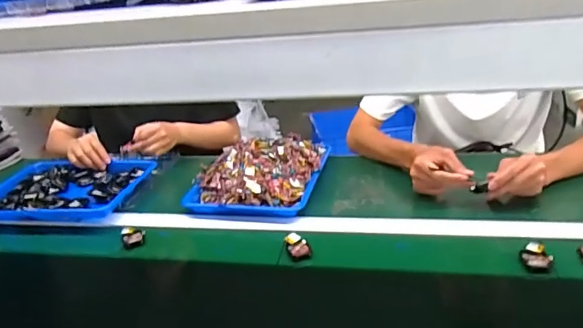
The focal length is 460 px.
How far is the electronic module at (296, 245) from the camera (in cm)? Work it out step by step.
Edges: (295, 232), (295, 261)
True size ≈ 4.8 cm
Size in pixels = 261 - 232 = 29 px
Depth = focal length * true size / size in pixels = 460 * 4.8 / 29 = 76.1 cm
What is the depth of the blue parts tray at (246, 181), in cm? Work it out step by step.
Edges: (181, 203), (329, 148)
True size ≈ 33.8 cm
Size in pixels = sqrt((329 - 181)^2 + (203 - 148)^2) = 158 px
Depth = focal length * true size / size in pixels = 460 * 33.8 / 158 = 98.4 cm
